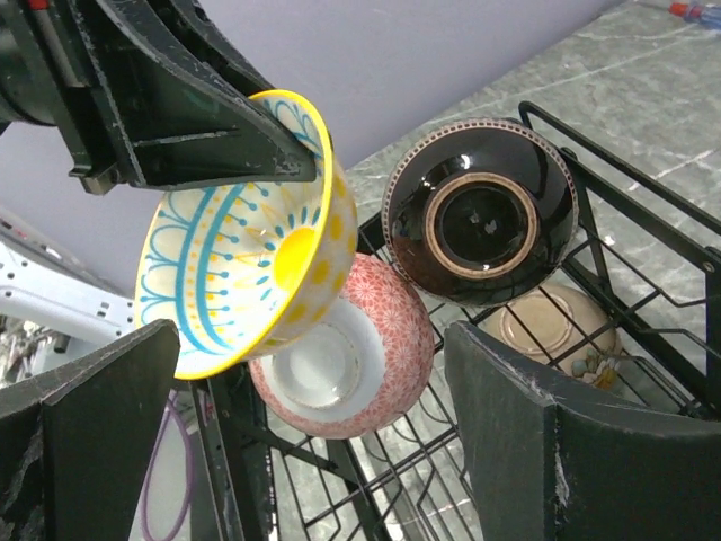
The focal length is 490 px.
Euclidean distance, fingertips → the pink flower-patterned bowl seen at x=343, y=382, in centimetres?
About 11 cm.
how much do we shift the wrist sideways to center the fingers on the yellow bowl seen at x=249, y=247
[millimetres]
35 mm to the left.
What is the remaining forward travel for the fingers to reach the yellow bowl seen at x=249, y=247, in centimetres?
About 8 cm.
